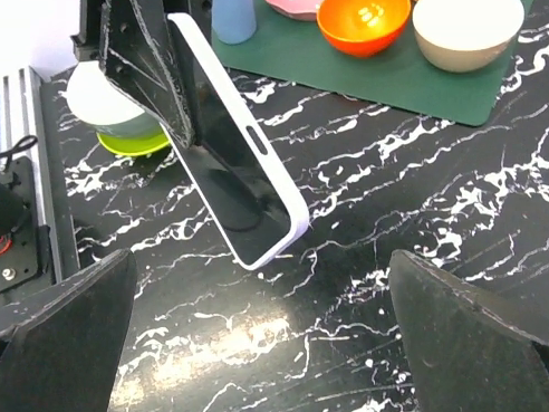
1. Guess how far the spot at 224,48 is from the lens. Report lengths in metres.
0.64 metres
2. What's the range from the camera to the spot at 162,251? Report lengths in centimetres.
50 centimetres
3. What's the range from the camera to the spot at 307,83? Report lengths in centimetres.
57 centimetres
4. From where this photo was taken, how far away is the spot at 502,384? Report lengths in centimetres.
8 centimetres
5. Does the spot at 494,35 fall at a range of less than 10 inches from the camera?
No
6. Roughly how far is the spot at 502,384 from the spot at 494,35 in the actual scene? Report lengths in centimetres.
49 centimetres
